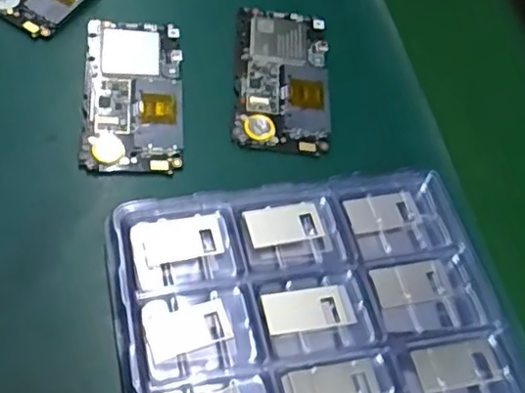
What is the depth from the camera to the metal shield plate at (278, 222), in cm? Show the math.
Edges: (247, 232), (320, 217)
Actual size across the line of sight ≈ 4.3 cm
Size in the image = √((320 − 247)² + (232 − 217)²) = 75 px
Focal length ≈ 620 px
Depth = focal length × actual size ÷ size in the image = 620 × 4.3 ÷ 75 = 35.5 cm
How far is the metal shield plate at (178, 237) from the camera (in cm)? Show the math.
Edges: (141, 247), (221, 230)
Actual size across the line of sight ≈ 4.6 cm
Size in the image = √((221 − 141)² + (247 − 230)²) = 82 px
Depth = focal length × actual size ÷ size in the image = 620 × 4.6 ÷ 82 = 34.8 cm
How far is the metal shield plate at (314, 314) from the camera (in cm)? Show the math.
Edges: (264, 316), (350, 303)
Actual size across the line of sight ≈ 4.7 cm
Size in the image = √((350 − 264)² + (316 − 303)²) = 87 px
Depth = focal length × actual size ÷ size in the image = 620 × 4.7 ÷ 87 = 33.5 cm
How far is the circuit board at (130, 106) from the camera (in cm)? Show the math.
Edges: (130, 23), (130, 172)
Actual size across the line of sight ≈ 10.2 cm
Size in the image = 172 − 23 = 149 px
Depth = focal length × actual size ÷ size in the image = 620 × 10.2 ÷ 149 = 42.4 cm
